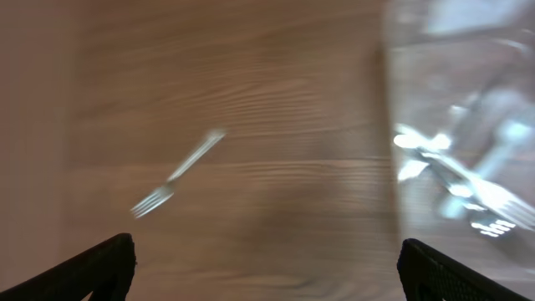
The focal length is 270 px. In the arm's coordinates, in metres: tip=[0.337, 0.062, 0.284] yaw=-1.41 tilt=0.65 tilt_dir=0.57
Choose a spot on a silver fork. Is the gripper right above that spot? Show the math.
Silver fork: pixel (164, 191)
Spot straight below the gripper: (329, 204)
Gap right in the picture: about -0.270 m
Gap up in the picture: about 0.012 m
Picture right, in the arm's axes = (cos(yaw), sin(yaw)) = (cos(-1.41), sin(-1.41)) = (0.160, -0.987)
Picture up, in the arm's axes = (-sin(yaw), cos(yaw)) = (0.987, 0.160)
Move = gap right * picture right + gap up * picture up = -0.270 * (0.160, -0.987) + 0.012 * (0.987, 0.160) = (-0.031, 0.268) m
Goal = tip + move = (0.337, 0.062) + (-0.031, 0.268) = (0.306, 0.330) m
Distance to move = sqrt((-0.031)^2 + 0.268^2) = 0.270 m
Lined up (within 0.02 m)? 0.270 >= 0.02, so no
